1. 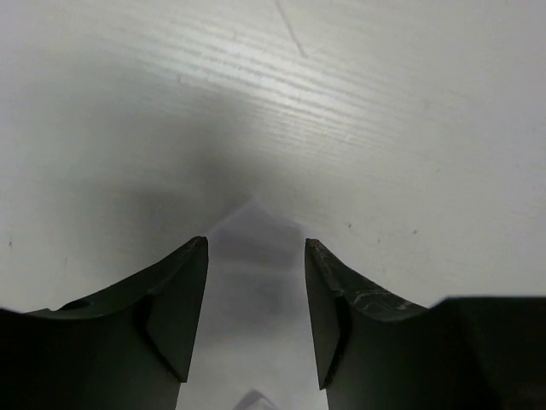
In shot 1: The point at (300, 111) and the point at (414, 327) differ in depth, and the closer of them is the point at (414, 327).
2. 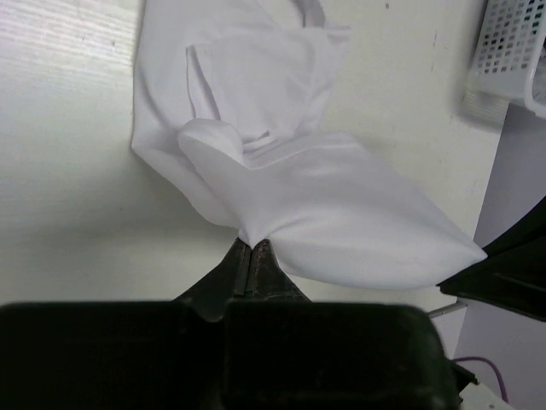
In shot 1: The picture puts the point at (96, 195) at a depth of 150 mm.
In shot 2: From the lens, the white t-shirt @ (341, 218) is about 182 mm away.
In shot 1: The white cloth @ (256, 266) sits 170 mm from the camera.
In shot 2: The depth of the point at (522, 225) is 236 mm.
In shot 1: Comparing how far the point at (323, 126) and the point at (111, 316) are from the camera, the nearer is the point at (111, 316).
